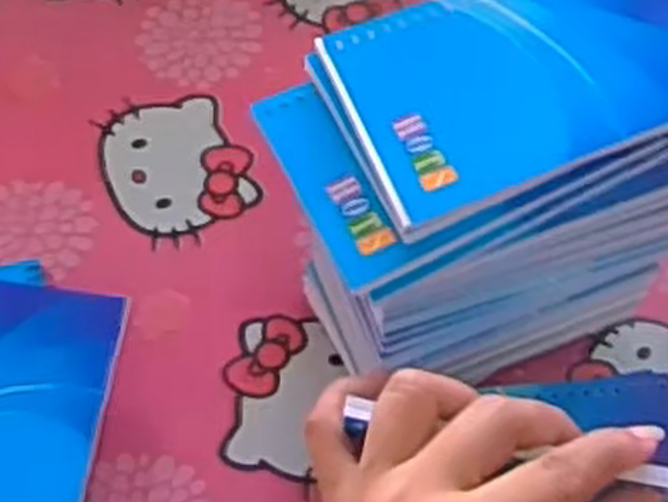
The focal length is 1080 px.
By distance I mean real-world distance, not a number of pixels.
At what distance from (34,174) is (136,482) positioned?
17.3 centimetres

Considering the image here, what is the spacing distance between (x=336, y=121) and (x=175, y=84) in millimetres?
223

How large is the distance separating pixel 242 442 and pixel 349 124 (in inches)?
7.39

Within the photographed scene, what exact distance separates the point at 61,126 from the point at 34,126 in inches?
0.58

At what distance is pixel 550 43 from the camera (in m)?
0.391

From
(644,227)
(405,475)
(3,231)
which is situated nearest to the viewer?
(405,475)

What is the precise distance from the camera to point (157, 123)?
22.68 inches

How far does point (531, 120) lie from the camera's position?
1.245 ft

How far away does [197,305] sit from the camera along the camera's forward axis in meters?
0.537

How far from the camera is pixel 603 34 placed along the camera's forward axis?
39.2cm

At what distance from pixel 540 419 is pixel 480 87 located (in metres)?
0.122

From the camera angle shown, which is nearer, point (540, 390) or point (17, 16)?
point (540, 390)

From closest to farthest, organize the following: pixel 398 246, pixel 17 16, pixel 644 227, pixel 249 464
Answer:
pixel 398 246
pixel 644 227
pixel 249 464
pixel 17 16

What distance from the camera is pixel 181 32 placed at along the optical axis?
599 millimetres

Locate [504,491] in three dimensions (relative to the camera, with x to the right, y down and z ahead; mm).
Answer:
(49, 69, 307)

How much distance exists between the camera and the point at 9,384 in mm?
493

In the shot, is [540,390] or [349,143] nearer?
[349,143]

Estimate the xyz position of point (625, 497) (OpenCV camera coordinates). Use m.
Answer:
(0.093, 0.078, 0.340)

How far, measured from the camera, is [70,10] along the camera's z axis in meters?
0.608

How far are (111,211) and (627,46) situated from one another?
284mm

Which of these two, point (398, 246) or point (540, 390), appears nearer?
point (398, 246)

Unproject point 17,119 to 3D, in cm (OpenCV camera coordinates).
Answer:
(-16.8, -7.0, 58.2)

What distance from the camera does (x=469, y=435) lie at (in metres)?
0.326
